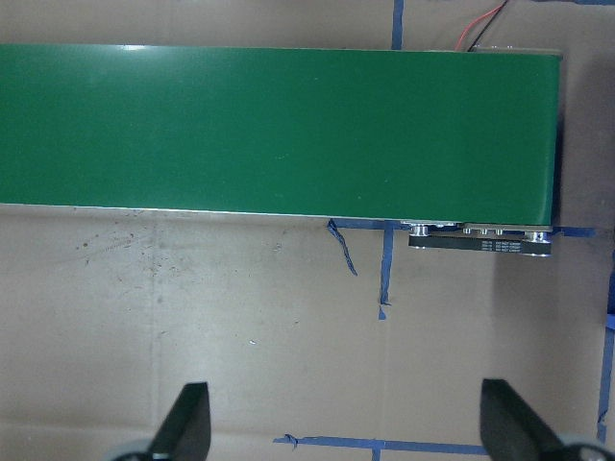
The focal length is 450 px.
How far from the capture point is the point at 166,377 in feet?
1.626

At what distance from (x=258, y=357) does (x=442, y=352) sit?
0.198 meters

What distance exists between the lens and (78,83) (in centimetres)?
41.2

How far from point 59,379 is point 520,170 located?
0.530 metres

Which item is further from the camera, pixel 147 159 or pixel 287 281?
pixel 287 281

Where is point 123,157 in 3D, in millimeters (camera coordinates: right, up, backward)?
(-172, 68, -413)

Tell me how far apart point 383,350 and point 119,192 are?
31.2cm

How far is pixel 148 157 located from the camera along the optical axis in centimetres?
41.3

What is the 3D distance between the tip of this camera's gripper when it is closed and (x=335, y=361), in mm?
337

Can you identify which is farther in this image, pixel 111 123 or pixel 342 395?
pixel 342 395

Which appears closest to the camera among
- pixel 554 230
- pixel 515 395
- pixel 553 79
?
pixel 515 395

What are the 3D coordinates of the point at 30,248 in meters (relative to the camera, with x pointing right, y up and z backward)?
(-0.310, -0.020, -0.495)

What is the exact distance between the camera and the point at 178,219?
0.486m

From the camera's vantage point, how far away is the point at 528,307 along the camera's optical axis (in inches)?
18.62

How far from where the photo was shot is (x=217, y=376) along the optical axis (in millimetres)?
493

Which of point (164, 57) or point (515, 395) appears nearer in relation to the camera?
point (515, 395)

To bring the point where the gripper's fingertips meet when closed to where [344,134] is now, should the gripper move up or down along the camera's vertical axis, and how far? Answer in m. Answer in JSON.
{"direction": "up", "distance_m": 0.144}

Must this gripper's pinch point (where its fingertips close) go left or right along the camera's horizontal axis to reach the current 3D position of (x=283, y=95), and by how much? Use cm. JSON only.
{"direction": "left", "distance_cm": 3.5}

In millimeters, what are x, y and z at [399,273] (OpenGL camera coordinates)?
(96, -46, -478)

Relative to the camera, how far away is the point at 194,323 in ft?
1.611

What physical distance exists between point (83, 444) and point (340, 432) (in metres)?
0.292

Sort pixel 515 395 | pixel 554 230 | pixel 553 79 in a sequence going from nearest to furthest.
pixel 515 395 < pixel 553 79 < pixel 554 230

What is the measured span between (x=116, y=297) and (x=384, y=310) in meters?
0.294

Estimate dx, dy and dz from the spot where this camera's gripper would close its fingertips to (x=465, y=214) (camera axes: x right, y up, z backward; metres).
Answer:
(0.128, 0.072, -0.241)

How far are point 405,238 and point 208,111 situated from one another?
237 millimetres

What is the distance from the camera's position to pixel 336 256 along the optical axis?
48.0cm

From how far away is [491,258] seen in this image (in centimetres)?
47.2
